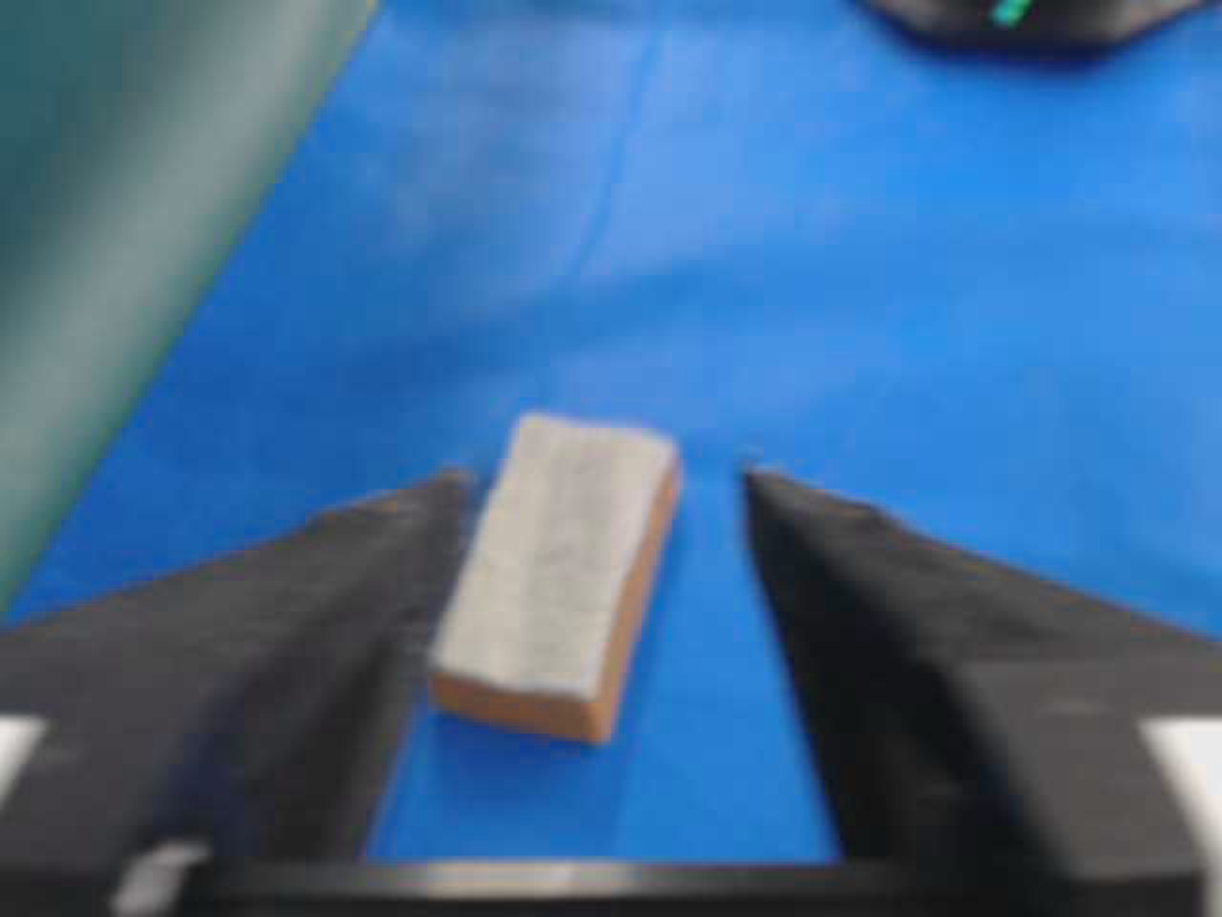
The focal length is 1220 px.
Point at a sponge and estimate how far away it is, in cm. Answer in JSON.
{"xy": [531, 654], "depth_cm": 34.3}
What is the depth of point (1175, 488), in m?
0.408
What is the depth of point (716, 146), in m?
0.567
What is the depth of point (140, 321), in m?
0.474
